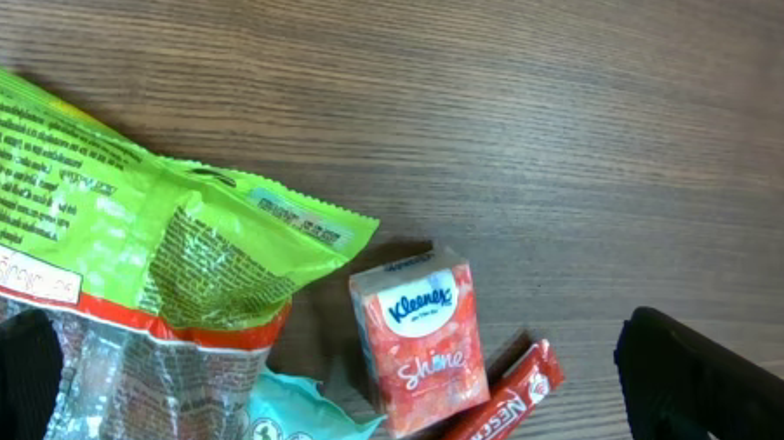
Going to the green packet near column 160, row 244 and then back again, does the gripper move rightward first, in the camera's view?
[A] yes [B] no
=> B
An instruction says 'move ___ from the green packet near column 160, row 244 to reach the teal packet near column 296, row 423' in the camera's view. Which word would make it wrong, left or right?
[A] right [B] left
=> B
